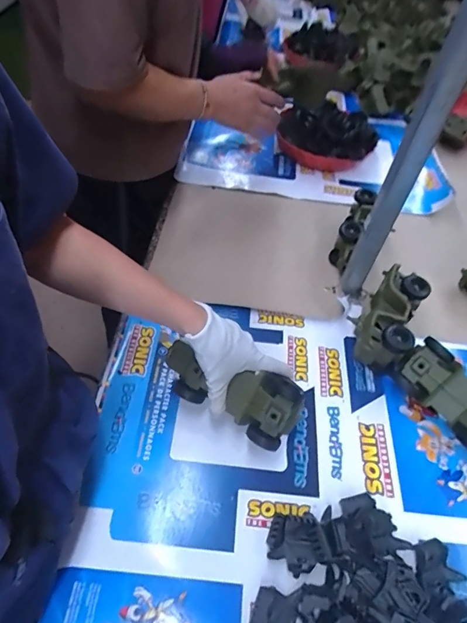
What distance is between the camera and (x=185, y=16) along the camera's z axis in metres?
0.601

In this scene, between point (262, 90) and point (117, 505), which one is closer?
point (117, 505)

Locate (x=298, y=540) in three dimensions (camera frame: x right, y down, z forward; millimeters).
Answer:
(72, 254, 445)

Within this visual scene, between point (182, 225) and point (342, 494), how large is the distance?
23.46 inches

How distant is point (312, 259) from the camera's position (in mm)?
764

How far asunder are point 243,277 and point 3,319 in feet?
1.929

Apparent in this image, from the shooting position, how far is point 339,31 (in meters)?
1.361

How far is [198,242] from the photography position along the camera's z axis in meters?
0.840

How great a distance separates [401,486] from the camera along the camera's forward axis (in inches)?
20.50

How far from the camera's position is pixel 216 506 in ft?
1.601

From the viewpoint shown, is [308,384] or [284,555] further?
[308,384]

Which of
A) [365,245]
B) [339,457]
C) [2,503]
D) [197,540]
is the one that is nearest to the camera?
[2,503]

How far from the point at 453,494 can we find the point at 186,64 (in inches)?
29.96

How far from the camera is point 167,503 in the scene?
485mm

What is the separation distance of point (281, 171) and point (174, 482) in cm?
70.2

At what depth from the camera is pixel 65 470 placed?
369 millimetres

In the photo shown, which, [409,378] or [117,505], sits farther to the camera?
[409,378]

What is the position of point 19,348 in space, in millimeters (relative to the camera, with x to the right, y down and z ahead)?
(-143, 25, 267)

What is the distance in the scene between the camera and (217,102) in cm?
69.9

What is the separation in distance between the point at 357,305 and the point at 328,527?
364 mm

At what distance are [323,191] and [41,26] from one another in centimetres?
58.5

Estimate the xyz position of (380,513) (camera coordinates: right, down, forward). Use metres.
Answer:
(0.173, 0.239, 0.473)

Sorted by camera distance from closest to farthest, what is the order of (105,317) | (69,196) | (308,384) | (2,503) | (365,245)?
(2,503) < (69,196) < (308,384) < (365,245) < (105,317)
